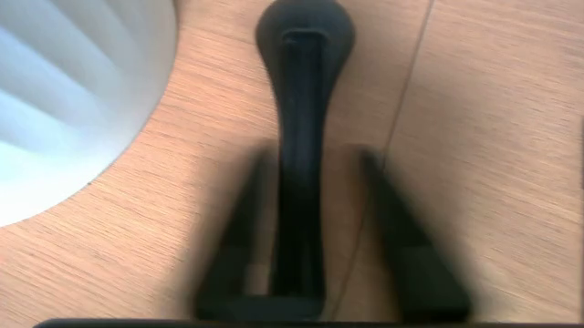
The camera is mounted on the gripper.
> Say the depth of the spot at pixel column 485, row 15.
Somewhere near 6.0 in.
> Checking: how far is the spot at pixel column 504, row 67 from my camera right now?
5.8 in or so.
> the depth at the spot at pixel column 447, row 79?
I'd estimate 5.8 in.
> distance from camera to the spot at pixel column 581, row 85?
Close to 5.6 in.
> If I'm looking through this camera, how far away is the spot at pixel column 581, row 75?
That's 5.6 in.
> Please report the distance between the lens and the spot at pixel column 538, row 32.
Close to 5.9 in.
